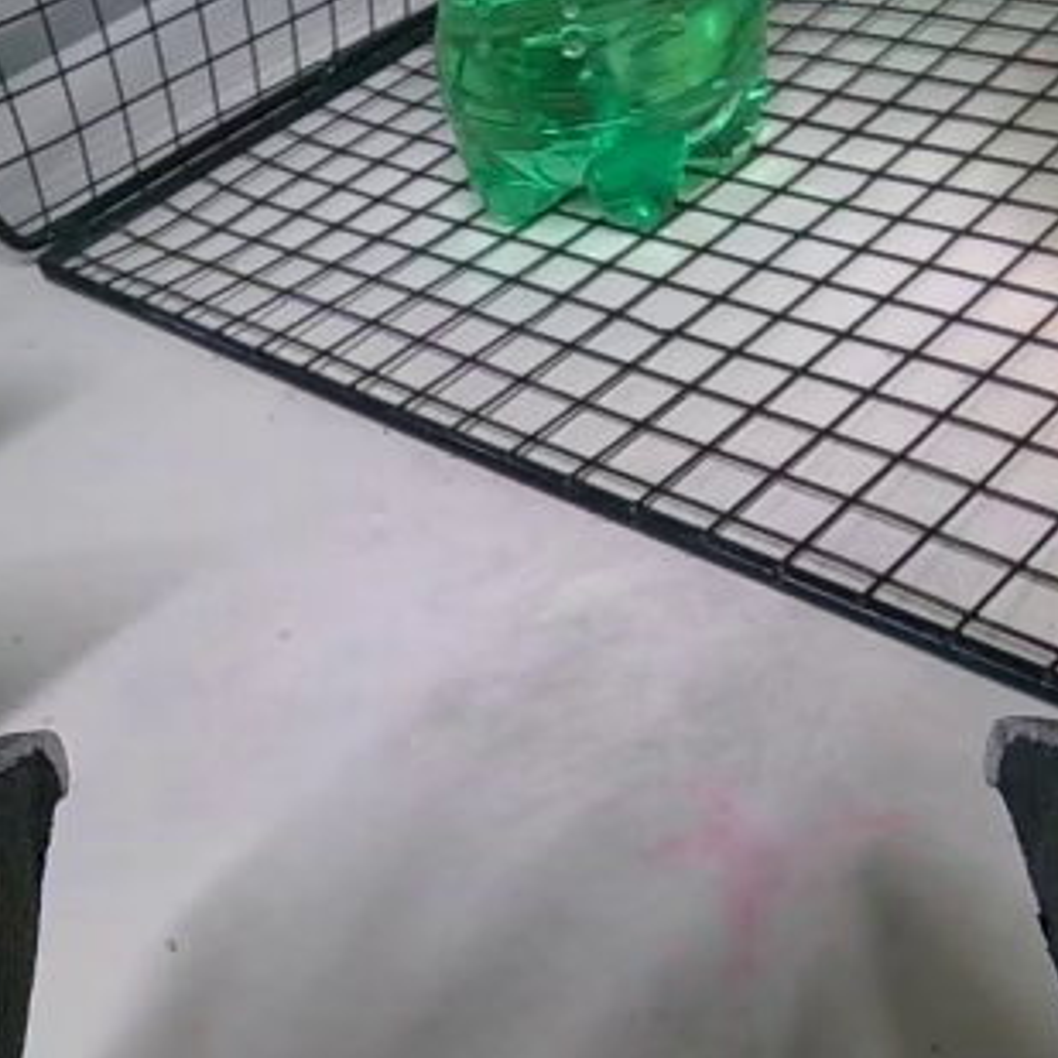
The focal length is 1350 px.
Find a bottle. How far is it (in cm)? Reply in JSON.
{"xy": [604, 32], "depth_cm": 23.1}
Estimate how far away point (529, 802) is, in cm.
16.4
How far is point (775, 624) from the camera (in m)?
0.176
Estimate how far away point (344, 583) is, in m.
0.201
